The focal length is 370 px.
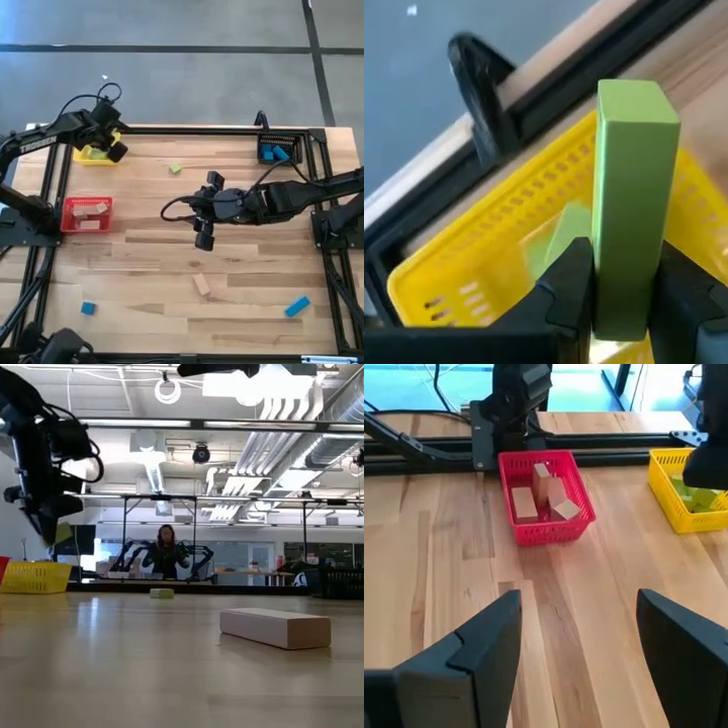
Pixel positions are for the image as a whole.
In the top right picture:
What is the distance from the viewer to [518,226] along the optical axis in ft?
0.68

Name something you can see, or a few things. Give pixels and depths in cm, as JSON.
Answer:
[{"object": "light green bar", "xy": [630, 201], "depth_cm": 7.5}]

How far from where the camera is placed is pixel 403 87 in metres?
1.45

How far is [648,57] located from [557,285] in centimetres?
17.2

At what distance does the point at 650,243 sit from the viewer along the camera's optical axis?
7.8cm

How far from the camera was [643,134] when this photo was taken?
6.9 cm

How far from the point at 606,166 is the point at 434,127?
1.38m

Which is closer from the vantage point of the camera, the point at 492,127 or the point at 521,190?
the point at 521,190

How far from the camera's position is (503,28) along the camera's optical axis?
4.250 ft

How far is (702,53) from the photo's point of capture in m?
0.20

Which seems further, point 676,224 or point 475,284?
point 475,284

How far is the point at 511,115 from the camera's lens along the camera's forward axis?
215mm

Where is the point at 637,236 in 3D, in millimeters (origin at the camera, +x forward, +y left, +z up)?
(78, -20, -12)

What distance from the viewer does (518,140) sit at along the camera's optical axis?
0.21 m

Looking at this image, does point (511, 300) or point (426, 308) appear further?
point (511, 300)

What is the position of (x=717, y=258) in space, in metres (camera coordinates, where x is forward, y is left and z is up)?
(0.169, -0.083, -0.037)

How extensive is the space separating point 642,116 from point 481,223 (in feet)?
0.41

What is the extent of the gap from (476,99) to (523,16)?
1.17 meters
